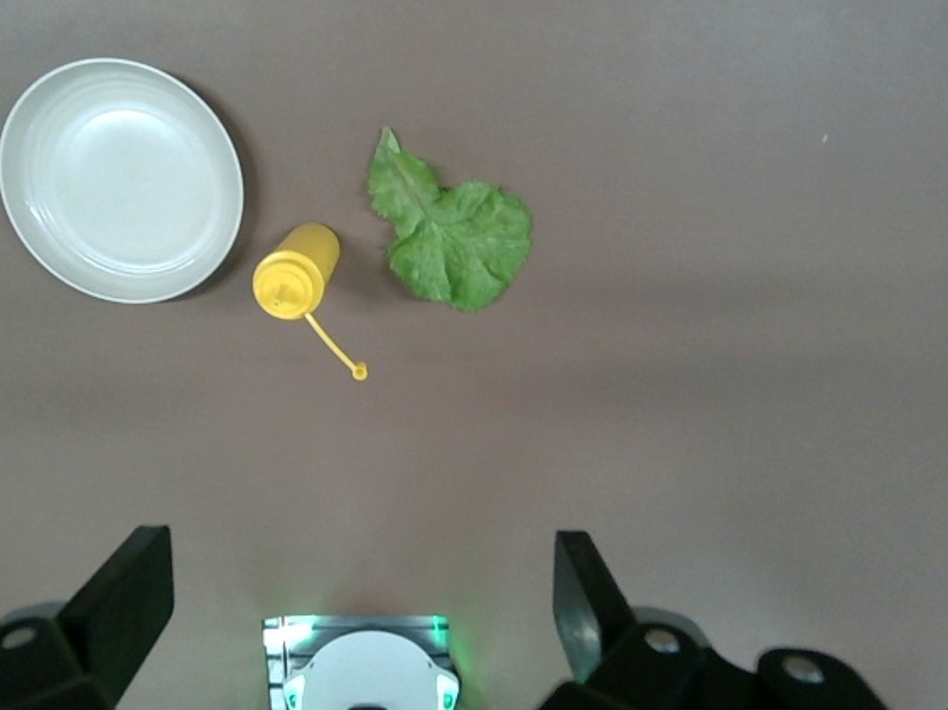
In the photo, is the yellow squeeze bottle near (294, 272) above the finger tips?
yes
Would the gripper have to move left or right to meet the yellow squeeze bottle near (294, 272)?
left
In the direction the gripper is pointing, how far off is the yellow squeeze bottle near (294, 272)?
about 0.27 m
